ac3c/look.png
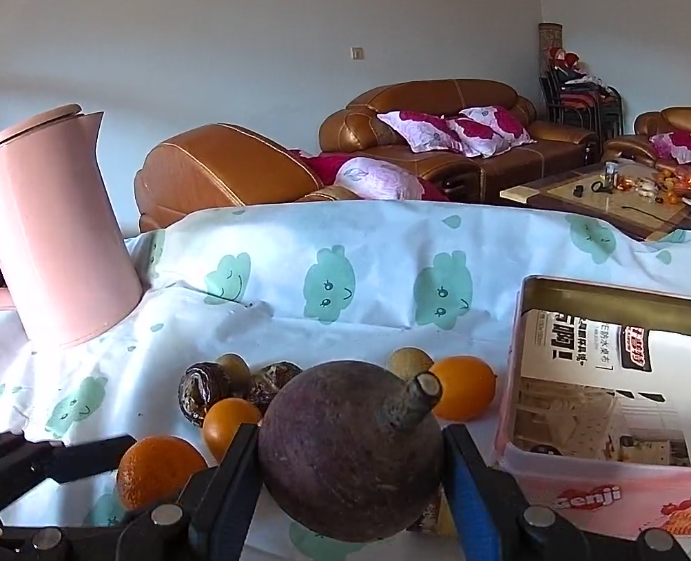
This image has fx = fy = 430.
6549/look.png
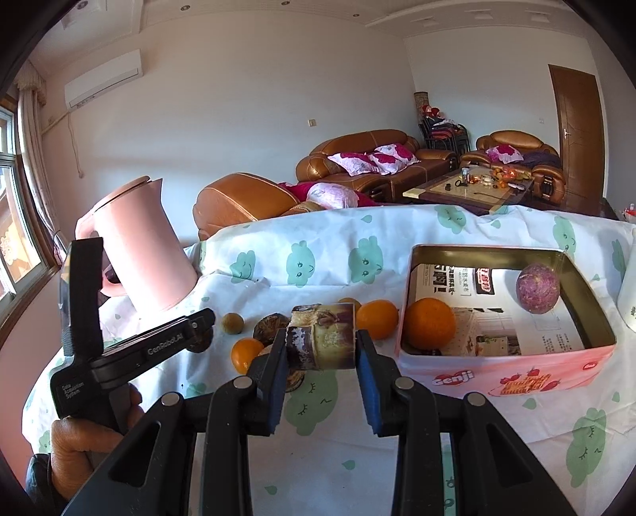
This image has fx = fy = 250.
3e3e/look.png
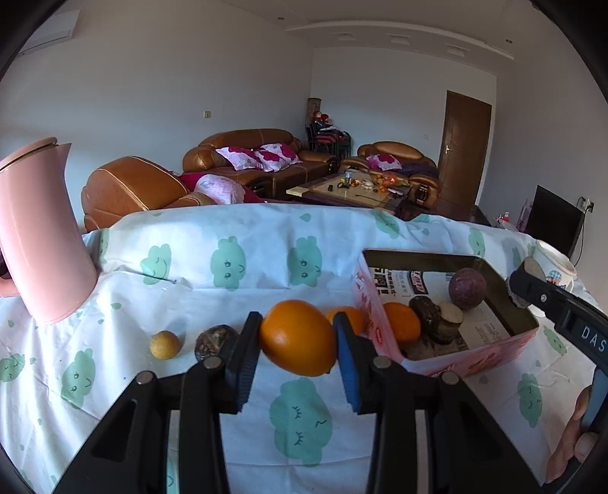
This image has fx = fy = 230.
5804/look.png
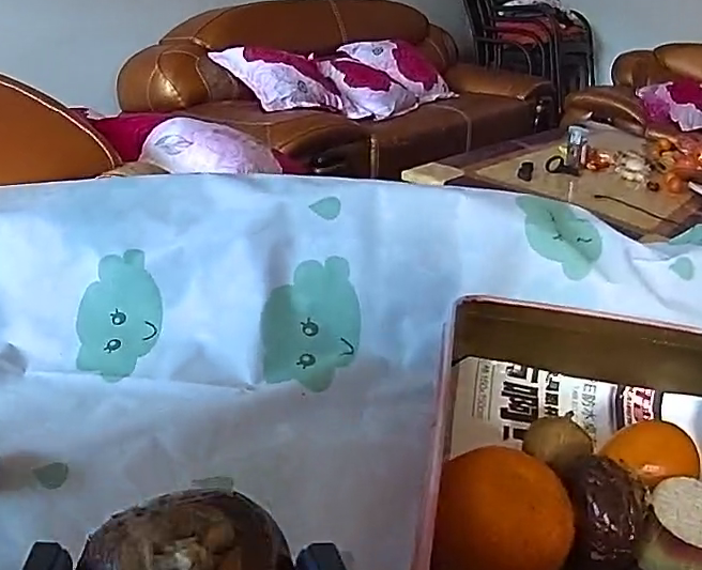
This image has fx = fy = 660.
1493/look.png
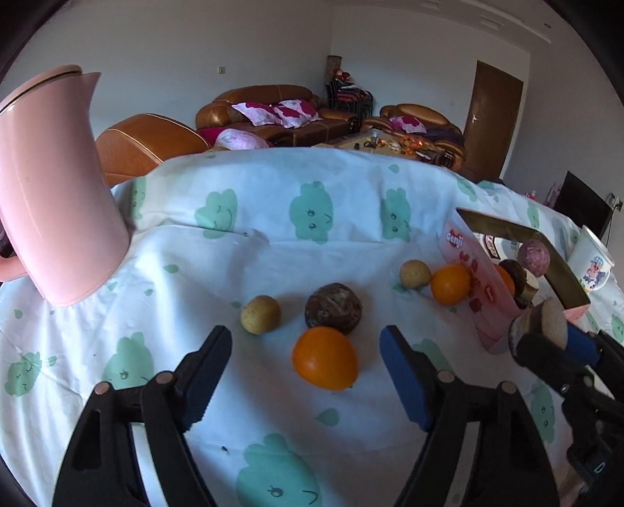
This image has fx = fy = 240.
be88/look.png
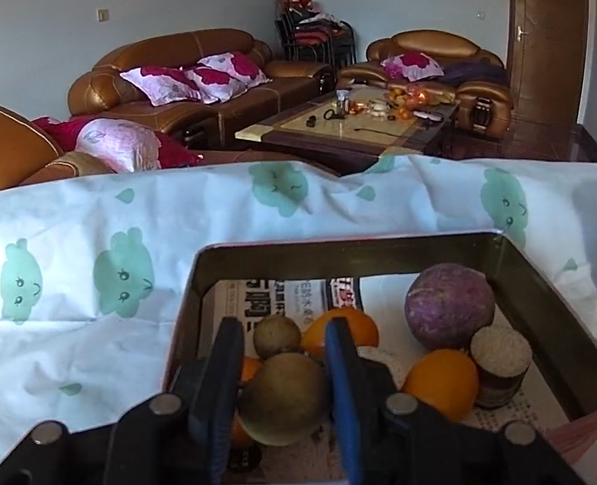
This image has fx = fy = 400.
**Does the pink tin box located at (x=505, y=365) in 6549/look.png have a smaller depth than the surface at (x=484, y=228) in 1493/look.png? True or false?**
True.

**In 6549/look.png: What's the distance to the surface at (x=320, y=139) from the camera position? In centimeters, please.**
263.4

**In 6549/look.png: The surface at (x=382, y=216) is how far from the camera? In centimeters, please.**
30.2

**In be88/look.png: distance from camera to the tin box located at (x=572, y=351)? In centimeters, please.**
16.5

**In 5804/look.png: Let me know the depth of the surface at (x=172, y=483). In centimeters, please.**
21.6

